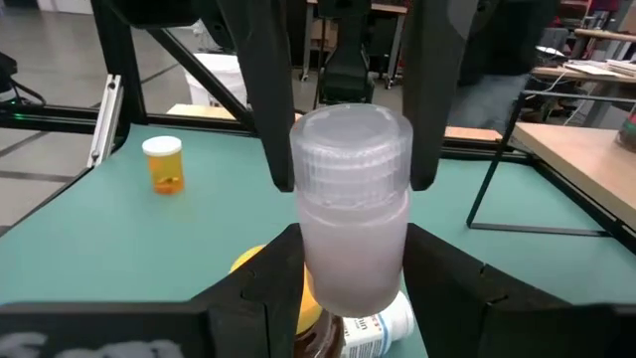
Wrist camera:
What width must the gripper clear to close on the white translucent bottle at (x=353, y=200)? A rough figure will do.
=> Looks like 3 centimetres.
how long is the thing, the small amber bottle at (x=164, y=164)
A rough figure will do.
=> 7 centimetres end to end.
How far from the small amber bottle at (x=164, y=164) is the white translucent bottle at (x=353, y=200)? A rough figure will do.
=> That's roughly 38 centimetres.
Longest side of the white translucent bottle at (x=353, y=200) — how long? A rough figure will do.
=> It's about 7 centimetres long.
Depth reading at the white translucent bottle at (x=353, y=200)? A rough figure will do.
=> That's 8 centimetres.
